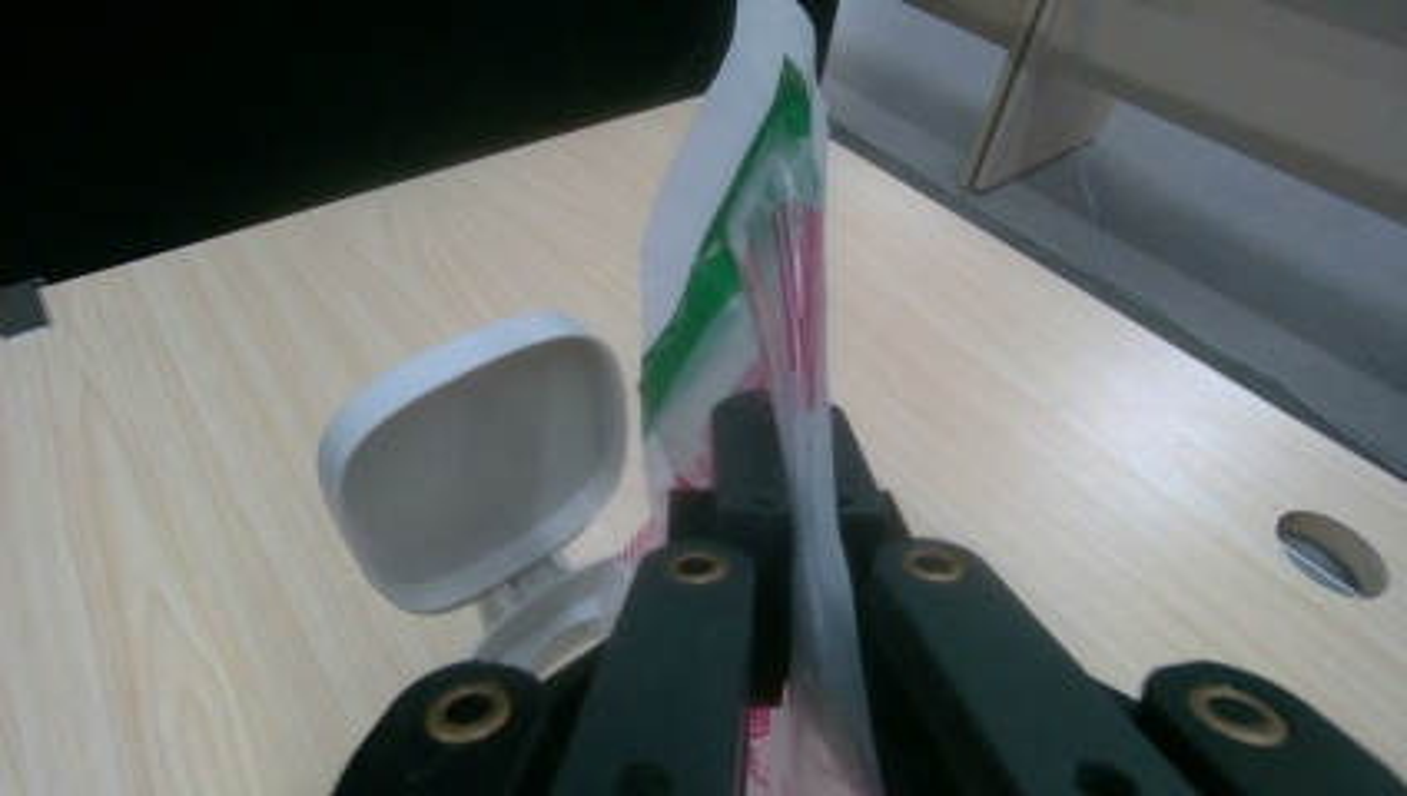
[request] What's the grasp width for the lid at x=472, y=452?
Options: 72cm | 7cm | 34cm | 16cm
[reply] 7cm
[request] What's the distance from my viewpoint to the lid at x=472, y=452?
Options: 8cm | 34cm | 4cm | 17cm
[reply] 17cm
